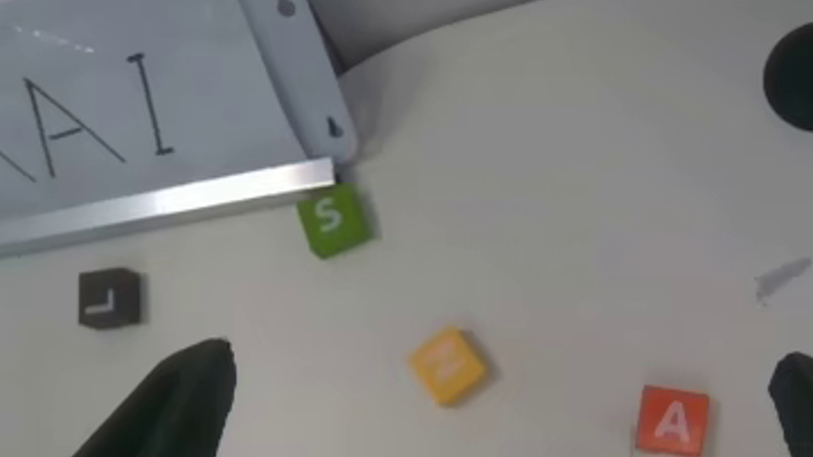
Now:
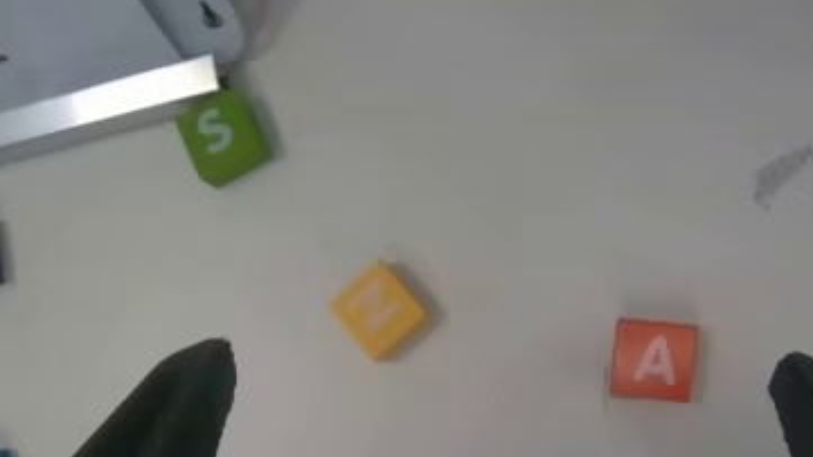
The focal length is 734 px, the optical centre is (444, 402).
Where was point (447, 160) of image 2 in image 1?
[511, 250]
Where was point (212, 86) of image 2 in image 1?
[329, 181]
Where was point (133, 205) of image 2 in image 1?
[254, 269]
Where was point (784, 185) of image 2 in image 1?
[787, 287]
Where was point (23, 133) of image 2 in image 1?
[175, 207]
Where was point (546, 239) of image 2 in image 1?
[588, 318]
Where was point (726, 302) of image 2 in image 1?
[735, 379]
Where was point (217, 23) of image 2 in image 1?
[338, 133]
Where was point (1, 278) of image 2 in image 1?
[138, 319]
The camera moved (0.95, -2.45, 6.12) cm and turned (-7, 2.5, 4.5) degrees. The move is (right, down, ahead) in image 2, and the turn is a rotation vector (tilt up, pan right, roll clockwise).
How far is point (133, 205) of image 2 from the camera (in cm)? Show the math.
Same point in image 1: (254, 269)
Lens distortion: small
Corrected for the turn = (254, 269) rotated by (7, -2.5, -4.5) degrees = (199, 189)
Disparity in x = 199 - 133 = 66 px
Pixels from centre = 199 - 444 = -245 px
Depth = (focal length * move right - pixels from centre * move ahead) / disparity = (734 * 0.95 - (-245) * 6.12) / 66 = (697.3 - (-1499.4)) / 66 = 2196.7 / 66 = 33.3 cm
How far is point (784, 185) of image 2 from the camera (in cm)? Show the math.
Same point in image 1: (787, 287)
Lens distortion: small
Corrected for the turn = (787, 287) rotated by (7, -2.5, -4.5) degrees = (744, 170)
Disparity in x = 744 - 784 = -40 px
Pixels from centre = 744 - 444 = 300 px
Depth = (focal length * move right - pixels from centre * move ahead) / disparity = (734 * 0.95 - 300 * 6.12) / (-40) = (697.3 - 1836) / (-40) = -1138.7 / (-40) = 28.5 cm
